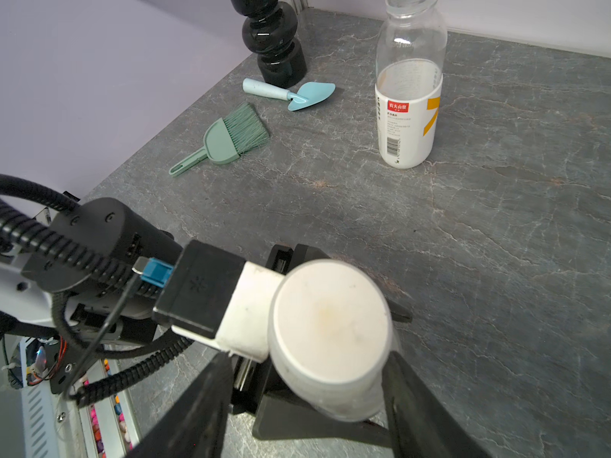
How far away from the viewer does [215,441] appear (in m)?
0.083

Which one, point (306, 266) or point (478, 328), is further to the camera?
point (478, 328)

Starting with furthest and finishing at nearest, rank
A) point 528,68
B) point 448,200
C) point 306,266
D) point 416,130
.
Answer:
point 528,68
point 448,200
point 416,130
point 306,266

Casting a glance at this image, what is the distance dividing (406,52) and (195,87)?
529 millimetres

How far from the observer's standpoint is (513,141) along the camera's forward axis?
0.317m

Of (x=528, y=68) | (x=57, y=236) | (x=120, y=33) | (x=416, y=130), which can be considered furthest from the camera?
(x=120, y=33)

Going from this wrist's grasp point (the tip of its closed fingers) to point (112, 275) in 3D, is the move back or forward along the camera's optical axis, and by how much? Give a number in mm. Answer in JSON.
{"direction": "forward", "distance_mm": 18}

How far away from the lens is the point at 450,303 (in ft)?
0.838

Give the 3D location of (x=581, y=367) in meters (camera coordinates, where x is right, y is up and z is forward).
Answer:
(0.222, -0.104, 0.209)

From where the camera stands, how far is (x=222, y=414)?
88 millimetres

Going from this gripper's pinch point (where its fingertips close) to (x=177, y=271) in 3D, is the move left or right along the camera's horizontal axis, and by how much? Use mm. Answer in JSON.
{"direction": "left", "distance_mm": 50}

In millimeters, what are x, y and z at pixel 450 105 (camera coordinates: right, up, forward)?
(212, 168, 371)

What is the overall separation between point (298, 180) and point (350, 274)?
0.316 m

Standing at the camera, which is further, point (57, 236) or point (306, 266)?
point (57, 236)

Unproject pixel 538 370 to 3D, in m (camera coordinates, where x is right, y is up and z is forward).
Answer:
(0.193, -0.109, 0.216)

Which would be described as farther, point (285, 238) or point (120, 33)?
point (120, 33)

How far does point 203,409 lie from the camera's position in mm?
72

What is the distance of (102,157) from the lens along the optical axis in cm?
55.0

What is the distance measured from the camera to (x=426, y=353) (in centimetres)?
24.3

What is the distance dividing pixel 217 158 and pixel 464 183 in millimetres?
383

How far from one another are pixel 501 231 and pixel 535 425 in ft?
0.523

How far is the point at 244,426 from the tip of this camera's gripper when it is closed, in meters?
0.217

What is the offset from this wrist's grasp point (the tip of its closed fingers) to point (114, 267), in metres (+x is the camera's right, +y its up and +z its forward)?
(-0.086, 0.032, 0.019)

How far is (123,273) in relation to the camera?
11.6cm

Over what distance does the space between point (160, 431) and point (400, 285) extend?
255 mm

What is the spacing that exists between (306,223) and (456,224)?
177mm

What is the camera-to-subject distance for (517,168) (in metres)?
0.299
